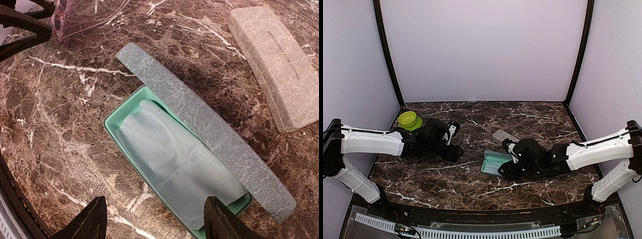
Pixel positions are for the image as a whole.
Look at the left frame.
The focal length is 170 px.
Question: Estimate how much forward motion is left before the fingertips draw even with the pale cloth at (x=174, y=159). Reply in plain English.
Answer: Approx. 6.6cm.

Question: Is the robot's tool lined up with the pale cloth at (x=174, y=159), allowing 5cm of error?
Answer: yes

